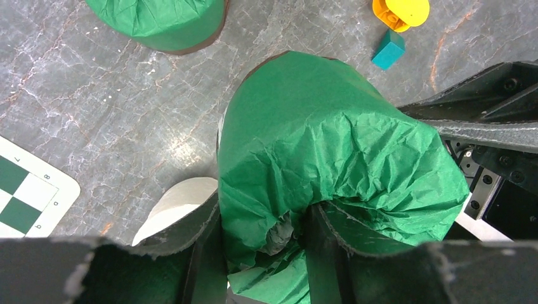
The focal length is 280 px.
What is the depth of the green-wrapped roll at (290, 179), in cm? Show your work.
True span ≈ 7.6 cm
Edges: (221, 212), (416, 120)
Span in the image = sqrt((416 - 221)^2 + (212 - 120)^2) = 216 px
Depth = focal length * true span / span in the image = 280 * 7.6 / 216 = 9.9 cm
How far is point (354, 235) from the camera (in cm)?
7.6
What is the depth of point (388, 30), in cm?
36.2
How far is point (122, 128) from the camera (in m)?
0.337
